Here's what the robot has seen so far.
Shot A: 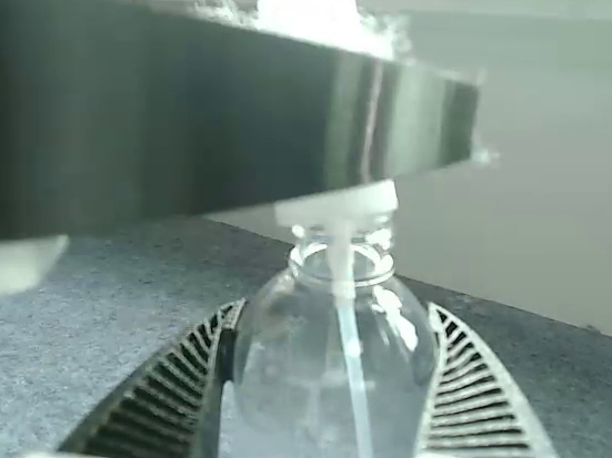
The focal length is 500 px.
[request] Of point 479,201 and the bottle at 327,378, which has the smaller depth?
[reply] The bottle at 327,378.
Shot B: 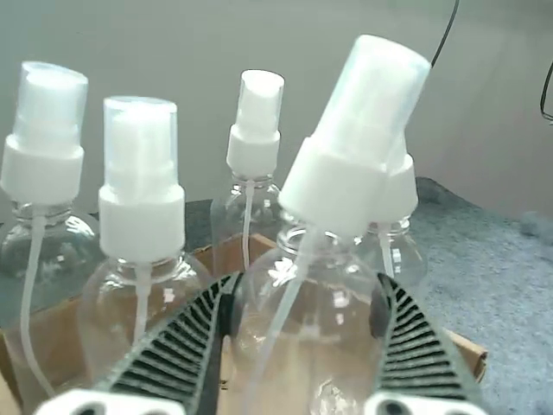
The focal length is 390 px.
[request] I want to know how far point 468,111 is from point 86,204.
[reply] 481 millimetres.
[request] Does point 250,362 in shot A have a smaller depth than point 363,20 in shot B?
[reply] Yep.
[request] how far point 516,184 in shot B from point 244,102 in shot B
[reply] 614 millimetres.
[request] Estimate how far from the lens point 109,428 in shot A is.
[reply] 86 millimetres.
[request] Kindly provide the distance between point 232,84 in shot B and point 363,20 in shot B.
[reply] 157 millimetres.
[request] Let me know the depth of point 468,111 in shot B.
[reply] 530 millimetres.
